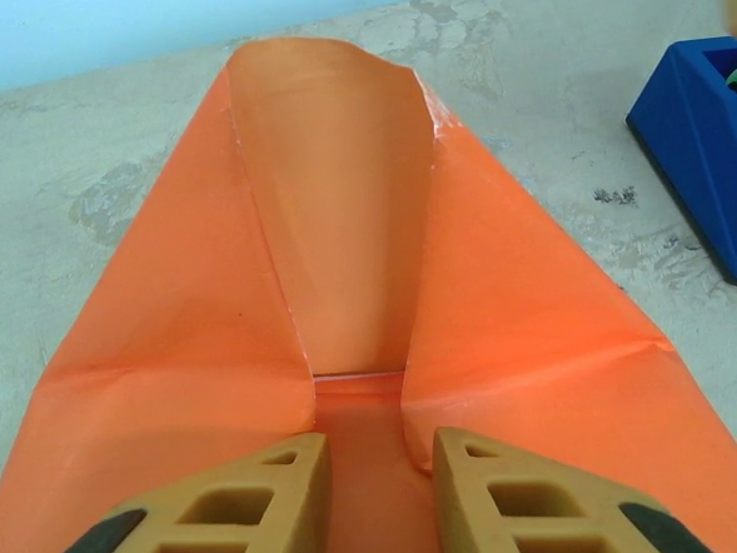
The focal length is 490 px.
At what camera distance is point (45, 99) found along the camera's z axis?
1.219 feet

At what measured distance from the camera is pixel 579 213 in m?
0.32

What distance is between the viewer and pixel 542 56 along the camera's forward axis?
16.05 inches

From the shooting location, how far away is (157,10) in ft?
1.37

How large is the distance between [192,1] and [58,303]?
0.29 m

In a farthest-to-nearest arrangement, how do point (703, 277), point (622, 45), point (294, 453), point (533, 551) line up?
point (622, 45) > point (703, 277) > point (294, 453) > point (533, 551)

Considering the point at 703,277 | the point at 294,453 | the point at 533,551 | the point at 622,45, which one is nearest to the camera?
the point at 533,551

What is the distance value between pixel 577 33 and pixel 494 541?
478 mm

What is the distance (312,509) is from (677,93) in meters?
0.35

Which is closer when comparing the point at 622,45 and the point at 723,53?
the point at 723,53

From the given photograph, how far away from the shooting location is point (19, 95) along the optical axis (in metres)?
0.37

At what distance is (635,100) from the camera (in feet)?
1.25

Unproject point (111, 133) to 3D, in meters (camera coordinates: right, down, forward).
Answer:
(-0.187, -0.104, 0.353)

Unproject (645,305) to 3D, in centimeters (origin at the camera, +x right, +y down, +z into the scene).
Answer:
(16.4, 1.7, 28.5)

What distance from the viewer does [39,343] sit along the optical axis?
10.54 inches

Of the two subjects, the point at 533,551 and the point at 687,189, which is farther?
the point at 687,189

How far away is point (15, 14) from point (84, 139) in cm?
13.6

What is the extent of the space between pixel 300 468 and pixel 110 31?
46.9 cm

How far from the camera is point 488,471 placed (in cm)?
7.3

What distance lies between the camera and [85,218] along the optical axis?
31.3 cm

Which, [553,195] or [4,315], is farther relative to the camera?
[553,195]

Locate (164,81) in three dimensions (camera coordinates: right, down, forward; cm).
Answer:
(-16.1, -15.4, 38.4)

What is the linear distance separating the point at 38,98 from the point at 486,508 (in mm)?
443
